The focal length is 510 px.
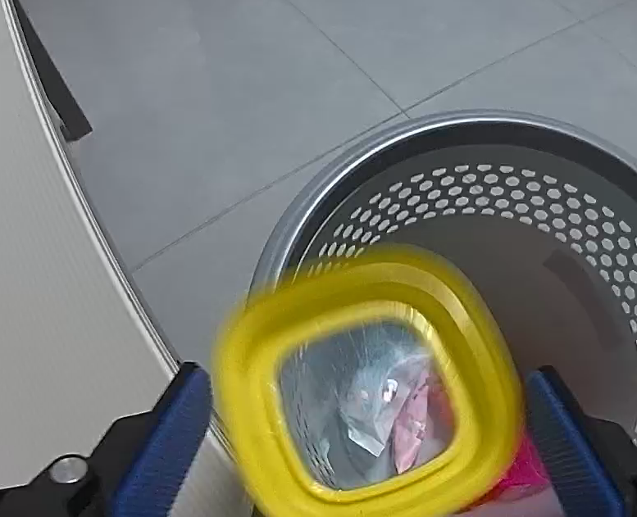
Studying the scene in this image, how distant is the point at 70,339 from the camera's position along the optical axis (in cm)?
20.0

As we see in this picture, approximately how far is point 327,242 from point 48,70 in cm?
101.8

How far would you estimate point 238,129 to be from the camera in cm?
115.6

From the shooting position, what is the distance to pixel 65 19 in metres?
1.41

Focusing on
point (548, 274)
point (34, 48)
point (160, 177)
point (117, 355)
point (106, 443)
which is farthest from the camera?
point (160, 177)

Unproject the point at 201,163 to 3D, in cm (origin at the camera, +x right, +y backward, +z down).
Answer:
(-27.2, -112.3, -21.6)

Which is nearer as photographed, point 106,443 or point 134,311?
point 106,443

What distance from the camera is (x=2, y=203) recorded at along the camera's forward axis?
231mm

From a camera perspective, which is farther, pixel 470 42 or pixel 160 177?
pixel 470 42

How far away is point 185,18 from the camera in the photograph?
1344mm

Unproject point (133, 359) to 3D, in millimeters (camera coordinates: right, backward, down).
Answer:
(-77, -196, 42)

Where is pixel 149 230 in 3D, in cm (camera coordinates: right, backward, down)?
(-37.1, -105.9, -5.8)

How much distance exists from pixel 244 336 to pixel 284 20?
138.1cm

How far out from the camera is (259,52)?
1.26 metres

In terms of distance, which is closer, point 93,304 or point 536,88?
point 93,304

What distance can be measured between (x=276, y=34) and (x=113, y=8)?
23.80 inches

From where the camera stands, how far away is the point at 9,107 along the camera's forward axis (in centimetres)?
25.9

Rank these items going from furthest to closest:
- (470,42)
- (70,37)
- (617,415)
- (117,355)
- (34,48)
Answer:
(70,37), (470,42), (34,48), (617,415), (117,355)

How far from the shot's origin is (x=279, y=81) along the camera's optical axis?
121.3 cm

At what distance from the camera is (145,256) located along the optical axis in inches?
40.72

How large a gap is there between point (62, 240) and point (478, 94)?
1156 mm

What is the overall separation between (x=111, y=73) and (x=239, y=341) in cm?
138.9

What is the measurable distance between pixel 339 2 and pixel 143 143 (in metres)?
0.70
